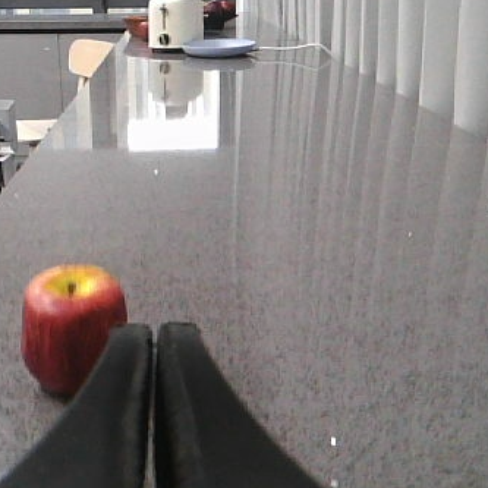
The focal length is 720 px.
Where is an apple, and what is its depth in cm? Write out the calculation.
Pixel: (74, 302)
Opposite edges: (29, 371), (100, 268)
Size in pixels = sqrt((100 - 29)**2 + (371 - 268)**2) = 125 px
Physical size ~ 7.5 cm
Depth = focal length * physical size / size in pixels = 720 * 7.5 / 125 = 43.2 cm
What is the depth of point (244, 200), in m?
0.826
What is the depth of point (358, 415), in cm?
42.0
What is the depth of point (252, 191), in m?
0.856
